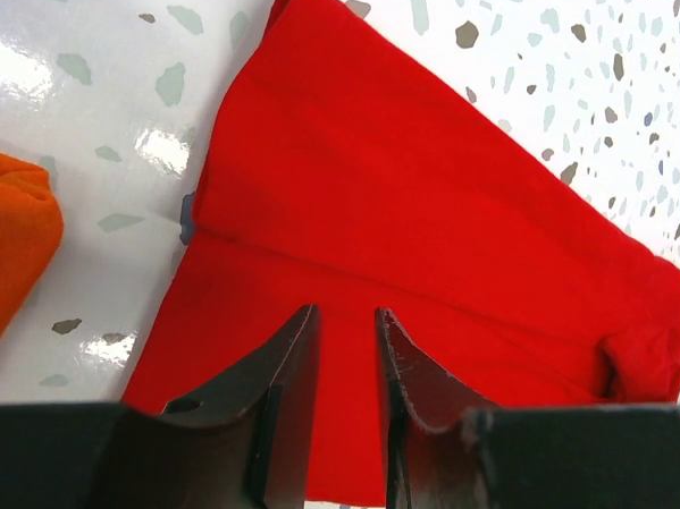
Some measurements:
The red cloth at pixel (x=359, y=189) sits 3.5 inches from the gripper's fingertips.
